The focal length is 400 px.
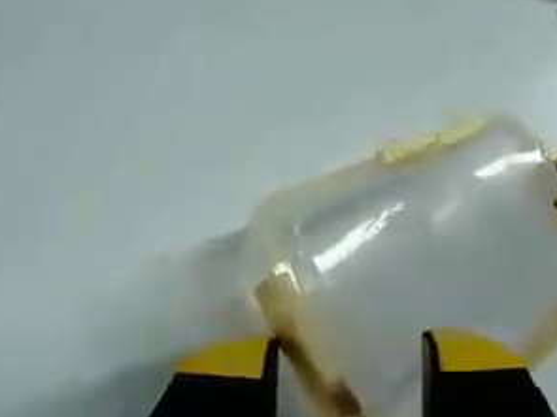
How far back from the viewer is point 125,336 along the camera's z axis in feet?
0.527

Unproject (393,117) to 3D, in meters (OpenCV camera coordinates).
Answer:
(0.076, -0.060, 0.255)

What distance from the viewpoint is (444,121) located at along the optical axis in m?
0.273

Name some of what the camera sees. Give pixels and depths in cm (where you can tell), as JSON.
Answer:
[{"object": "white desk", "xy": [61, 51], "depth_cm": 18.9}, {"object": "clear container", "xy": [420, 259]}, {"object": "yellow latch", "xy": [312, 359], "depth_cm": 11.8}]

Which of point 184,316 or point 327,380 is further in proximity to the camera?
point 184,316

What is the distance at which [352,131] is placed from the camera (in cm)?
23.9

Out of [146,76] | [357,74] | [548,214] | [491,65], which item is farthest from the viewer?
[491,65]

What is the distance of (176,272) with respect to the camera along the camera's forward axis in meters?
0.178

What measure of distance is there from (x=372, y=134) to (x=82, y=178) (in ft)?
0.565

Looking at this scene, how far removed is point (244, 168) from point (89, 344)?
0.384 ft

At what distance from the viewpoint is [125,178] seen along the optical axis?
183 mm

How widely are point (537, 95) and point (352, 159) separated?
268mm

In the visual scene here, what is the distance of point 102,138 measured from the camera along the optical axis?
0.185 metres

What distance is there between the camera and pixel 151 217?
0.182 meters

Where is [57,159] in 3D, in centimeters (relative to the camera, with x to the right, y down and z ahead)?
(-10.9, -1.9, 17.3)

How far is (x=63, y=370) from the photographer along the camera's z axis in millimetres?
145

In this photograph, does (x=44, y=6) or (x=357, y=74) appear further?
(x=357, y=74)

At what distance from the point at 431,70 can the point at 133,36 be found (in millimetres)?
225
